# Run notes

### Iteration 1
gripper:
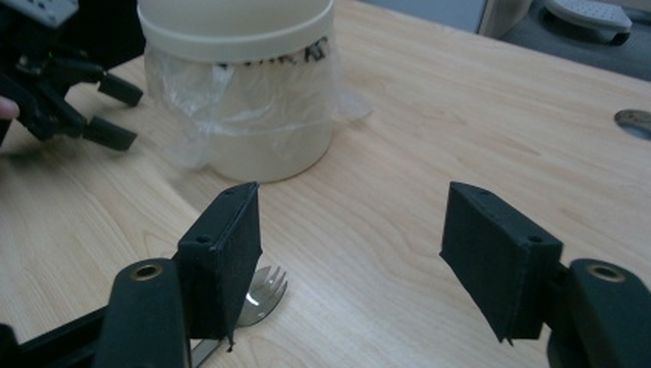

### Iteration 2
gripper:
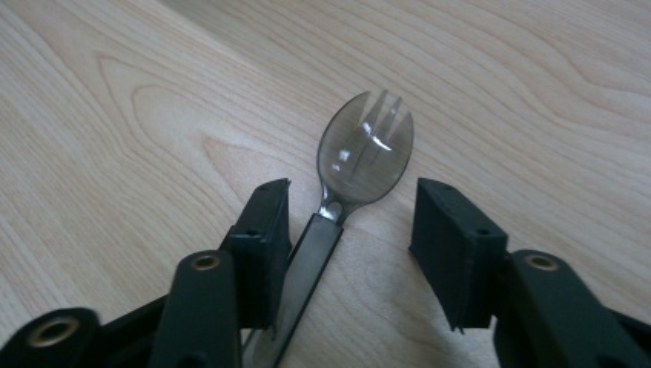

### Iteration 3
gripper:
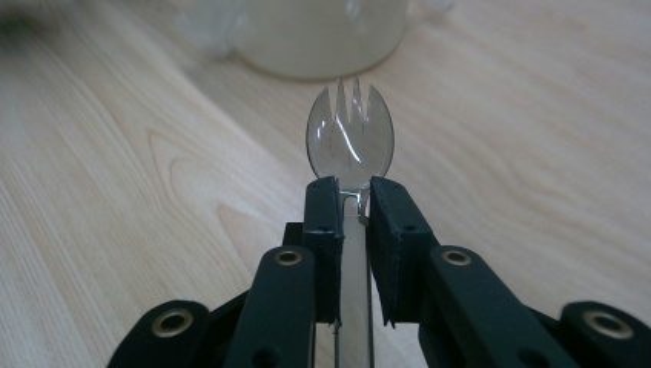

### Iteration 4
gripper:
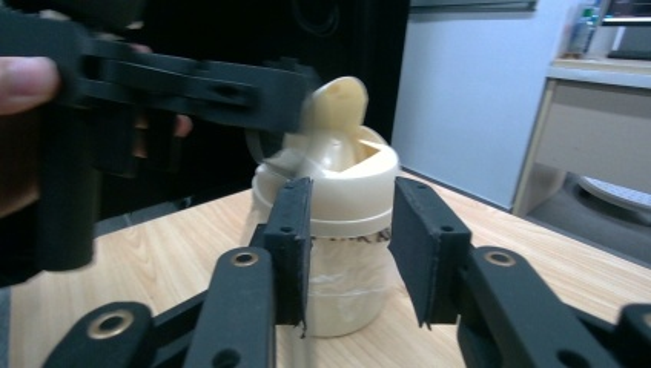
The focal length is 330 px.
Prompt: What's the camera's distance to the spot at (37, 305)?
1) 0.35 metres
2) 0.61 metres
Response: 1

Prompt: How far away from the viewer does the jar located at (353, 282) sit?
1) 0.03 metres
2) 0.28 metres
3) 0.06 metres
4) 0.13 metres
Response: 2

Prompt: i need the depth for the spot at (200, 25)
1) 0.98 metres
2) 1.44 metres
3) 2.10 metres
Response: 1

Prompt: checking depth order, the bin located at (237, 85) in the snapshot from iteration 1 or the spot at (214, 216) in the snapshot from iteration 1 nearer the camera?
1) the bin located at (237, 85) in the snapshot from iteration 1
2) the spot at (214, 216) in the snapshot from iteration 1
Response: 2

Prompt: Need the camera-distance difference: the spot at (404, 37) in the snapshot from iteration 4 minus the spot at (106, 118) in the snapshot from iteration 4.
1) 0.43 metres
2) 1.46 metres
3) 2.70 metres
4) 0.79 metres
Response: 2

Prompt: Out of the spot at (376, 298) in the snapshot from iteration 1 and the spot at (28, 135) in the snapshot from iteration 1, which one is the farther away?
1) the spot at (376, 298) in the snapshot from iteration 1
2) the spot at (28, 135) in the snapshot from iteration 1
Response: 2

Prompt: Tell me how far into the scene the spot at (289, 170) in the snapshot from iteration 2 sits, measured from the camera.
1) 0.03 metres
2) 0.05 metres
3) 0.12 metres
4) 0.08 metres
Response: 3

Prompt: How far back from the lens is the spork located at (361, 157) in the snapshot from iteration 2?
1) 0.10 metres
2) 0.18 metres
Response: 1

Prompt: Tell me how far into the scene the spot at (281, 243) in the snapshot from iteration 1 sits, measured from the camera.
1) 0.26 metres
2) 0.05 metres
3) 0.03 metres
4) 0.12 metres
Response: 1

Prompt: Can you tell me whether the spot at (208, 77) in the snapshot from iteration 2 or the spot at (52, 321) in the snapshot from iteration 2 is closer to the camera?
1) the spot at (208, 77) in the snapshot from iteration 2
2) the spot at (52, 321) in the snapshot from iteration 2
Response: 2

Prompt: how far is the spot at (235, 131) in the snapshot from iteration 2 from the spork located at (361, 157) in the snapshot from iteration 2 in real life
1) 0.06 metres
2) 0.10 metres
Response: 1

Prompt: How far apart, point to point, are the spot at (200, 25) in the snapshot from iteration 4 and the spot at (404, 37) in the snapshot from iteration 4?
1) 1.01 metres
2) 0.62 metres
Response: 1

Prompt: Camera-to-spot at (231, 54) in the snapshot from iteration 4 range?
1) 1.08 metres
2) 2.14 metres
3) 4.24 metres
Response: 1

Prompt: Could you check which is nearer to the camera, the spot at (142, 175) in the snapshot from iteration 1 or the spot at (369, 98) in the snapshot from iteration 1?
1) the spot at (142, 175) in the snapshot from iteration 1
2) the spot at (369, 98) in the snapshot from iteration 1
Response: 1

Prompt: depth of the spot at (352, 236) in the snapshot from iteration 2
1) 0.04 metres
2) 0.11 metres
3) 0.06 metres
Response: 2

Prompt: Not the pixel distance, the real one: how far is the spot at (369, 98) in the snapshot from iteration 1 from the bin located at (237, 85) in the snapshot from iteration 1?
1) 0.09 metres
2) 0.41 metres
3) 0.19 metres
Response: 3

